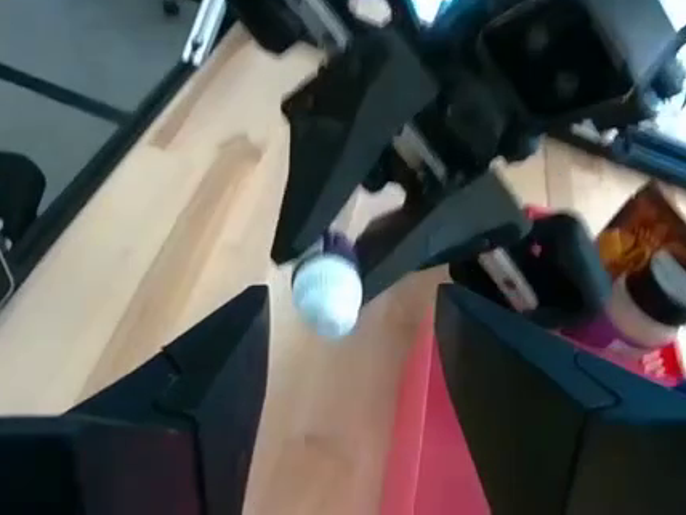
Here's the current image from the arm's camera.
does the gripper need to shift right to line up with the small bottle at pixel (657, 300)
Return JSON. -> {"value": true}
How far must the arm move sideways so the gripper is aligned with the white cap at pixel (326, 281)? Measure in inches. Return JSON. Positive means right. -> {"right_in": -0.3}
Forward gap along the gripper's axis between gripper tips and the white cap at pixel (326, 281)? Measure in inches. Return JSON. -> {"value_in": 0.6}
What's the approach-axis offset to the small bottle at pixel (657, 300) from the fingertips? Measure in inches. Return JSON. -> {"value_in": 7.1}
